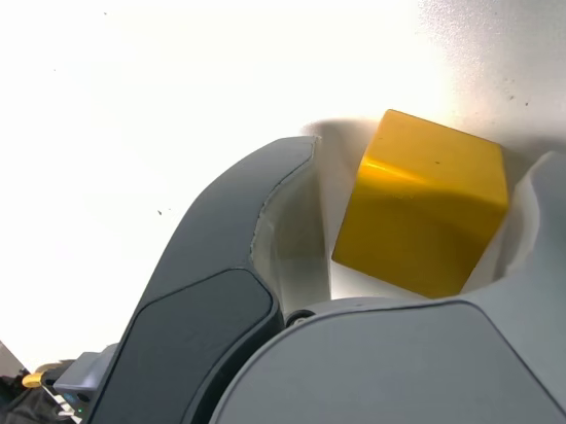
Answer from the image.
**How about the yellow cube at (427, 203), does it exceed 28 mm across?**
yes

